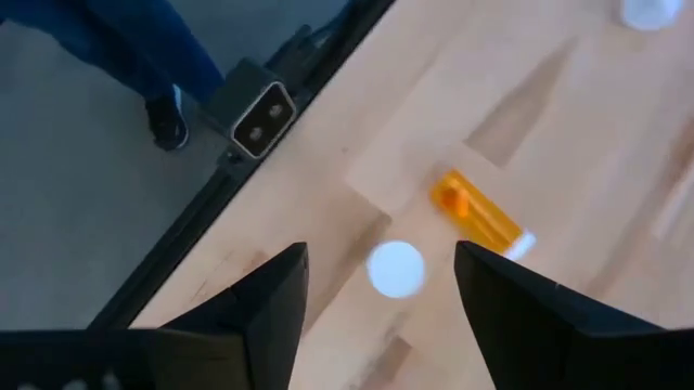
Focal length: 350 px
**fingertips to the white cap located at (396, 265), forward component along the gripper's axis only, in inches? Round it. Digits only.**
2

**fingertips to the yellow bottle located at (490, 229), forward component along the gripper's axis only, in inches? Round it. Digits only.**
4

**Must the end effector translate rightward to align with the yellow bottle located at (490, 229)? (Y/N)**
Y

